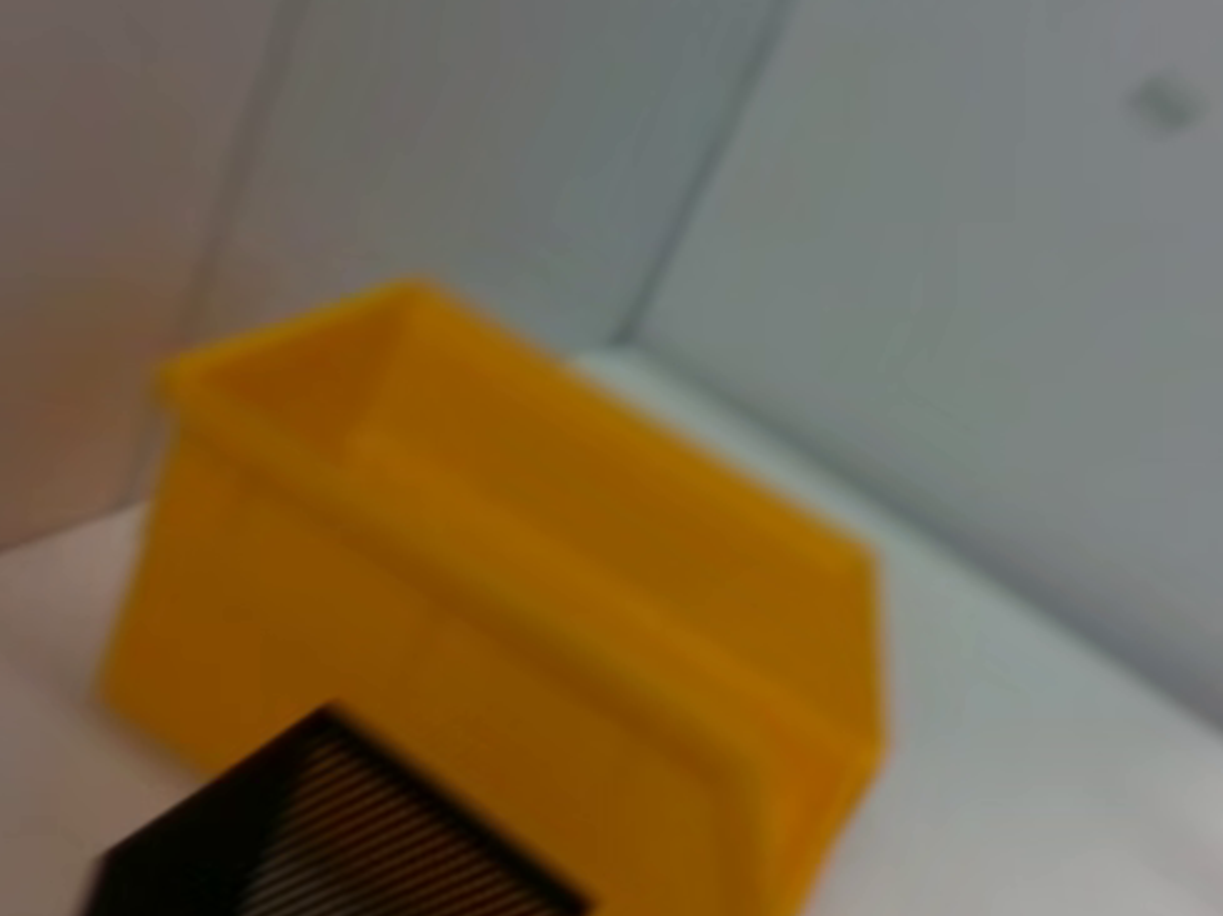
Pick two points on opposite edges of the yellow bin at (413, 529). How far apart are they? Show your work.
Physical size ≈ 23.3 cm
Edge pixels: (171, 461), (866, 777)
Apparent size = √((866 - 171)² + (777 - 461)²) = 763 px
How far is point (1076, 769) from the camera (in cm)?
66.1
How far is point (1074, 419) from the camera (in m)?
0.806
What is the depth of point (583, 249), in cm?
77.1
